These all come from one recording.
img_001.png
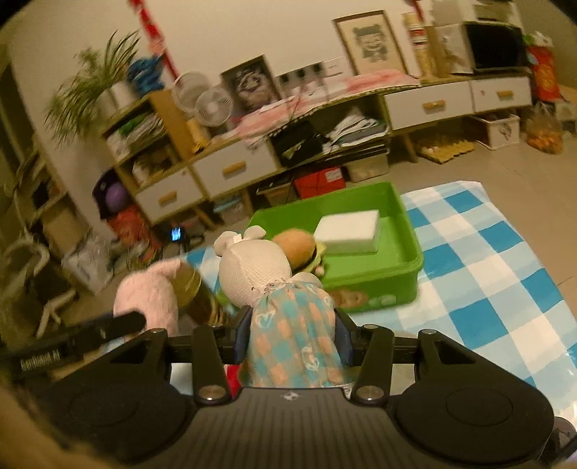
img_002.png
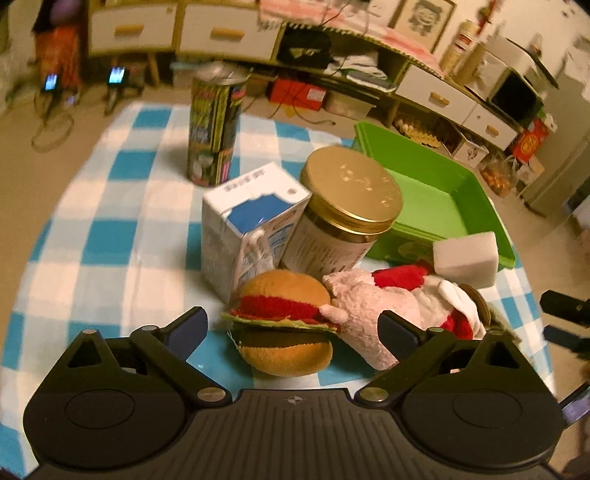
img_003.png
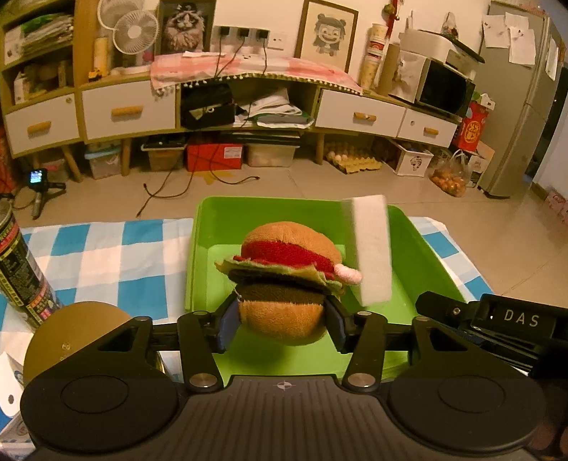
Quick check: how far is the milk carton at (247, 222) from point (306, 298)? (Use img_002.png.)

61 mm.

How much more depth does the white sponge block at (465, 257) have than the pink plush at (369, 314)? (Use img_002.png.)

50 mm.

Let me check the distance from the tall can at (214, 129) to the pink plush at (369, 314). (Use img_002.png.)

212 mm.

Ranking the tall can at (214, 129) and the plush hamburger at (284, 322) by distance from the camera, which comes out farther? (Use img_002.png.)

The tall can.

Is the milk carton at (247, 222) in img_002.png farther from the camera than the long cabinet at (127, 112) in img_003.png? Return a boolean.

False

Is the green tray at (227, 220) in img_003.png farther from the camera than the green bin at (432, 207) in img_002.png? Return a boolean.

False

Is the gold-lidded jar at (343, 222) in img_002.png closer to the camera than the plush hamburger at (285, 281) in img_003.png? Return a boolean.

False

